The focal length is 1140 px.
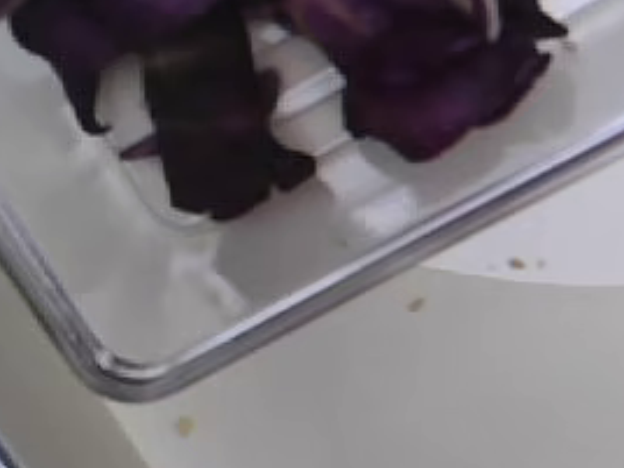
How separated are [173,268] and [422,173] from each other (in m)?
0.044

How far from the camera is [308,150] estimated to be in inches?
7.21

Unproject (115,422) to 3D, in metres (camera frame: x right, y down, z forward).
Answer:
(-0.035, 0.033, 0.198)

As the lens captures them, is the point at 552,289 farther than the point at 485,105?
Yes

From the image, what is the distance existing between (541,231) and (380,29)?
5.1 centimetres

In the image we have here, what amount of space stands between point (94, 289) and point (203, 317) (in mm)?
19

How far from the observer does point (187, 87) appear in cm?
16.4

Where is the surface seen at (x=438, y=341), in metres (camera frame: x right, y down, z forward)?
(0.022, 0.018, 0.195)

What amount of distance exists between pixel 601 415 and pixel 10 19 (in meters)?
0.118

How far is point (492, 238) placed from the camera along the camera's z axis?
189mm

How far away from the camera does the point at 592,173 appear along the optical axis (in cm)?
18.6

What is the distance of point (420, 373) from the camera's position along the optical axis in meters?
0.196

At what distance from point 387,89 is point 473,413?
0.069m

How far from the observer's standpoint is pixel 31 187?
0.185 metres

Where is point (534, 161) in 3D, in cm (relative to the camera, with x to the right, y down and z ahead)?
(3.6, -1.2, 18.5)

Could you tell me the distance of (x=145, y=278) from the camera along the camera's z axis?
7.49 inches

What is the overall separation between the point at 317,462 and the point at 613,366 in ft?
0.178

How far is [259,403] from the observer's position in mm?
198

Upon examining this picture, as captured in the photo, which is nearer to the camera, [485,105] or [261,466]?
[485,105]

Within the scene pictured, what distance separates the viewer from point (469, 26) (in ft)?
0.507
